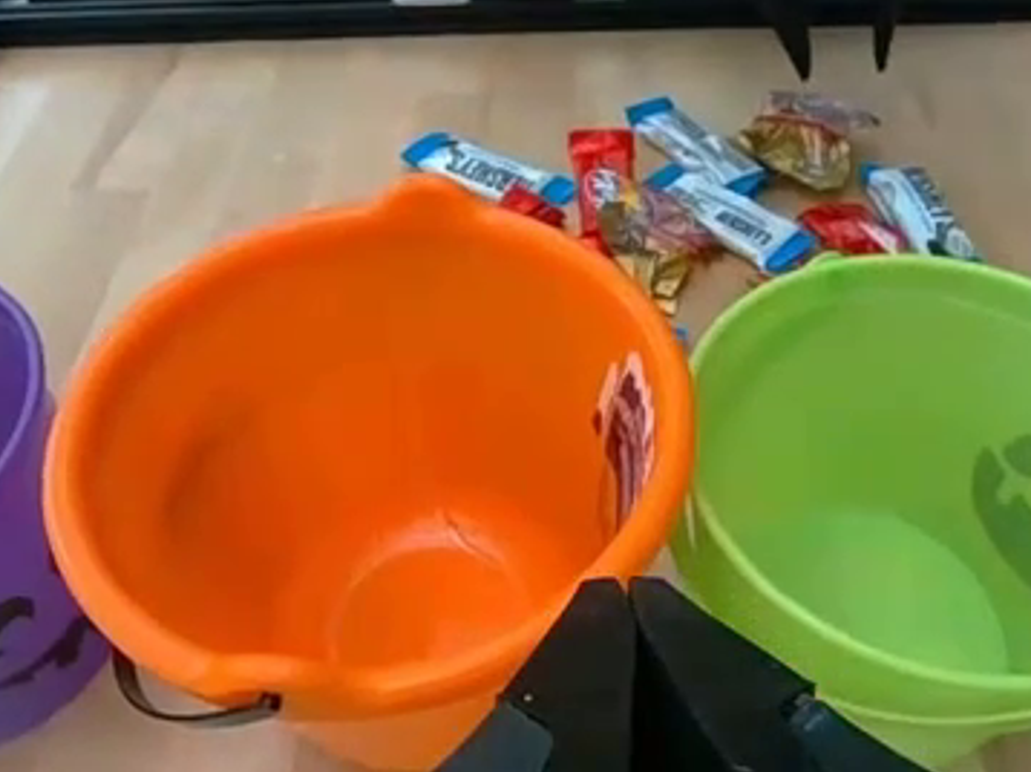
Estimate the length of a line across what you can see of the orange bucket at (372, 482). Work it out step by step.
Actual size ≈ 16.4 cm
Opposite edges: (144, 667), (585, 248)
Apparent size = √((585 - 144)² + (667 - 248)²) = 608 px
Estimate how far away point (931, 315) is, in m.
0.302
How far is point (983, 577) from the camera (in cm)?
34.5
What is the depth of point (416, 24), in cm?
60.6
